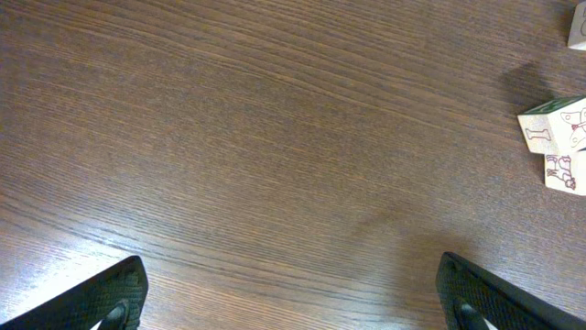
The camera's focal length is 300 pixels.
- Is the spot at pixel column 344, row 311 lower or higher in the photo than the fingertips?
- lower
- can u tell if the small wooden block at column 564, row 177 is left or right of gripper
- right
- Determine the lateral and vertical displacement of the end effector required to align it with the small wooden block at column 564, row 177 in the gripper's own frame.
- 19.1cm to the right / 2.6cm down
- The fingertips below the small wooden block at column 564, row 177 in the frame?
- yes
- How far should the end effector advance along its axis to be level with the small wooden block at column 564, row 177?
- 11.3cm
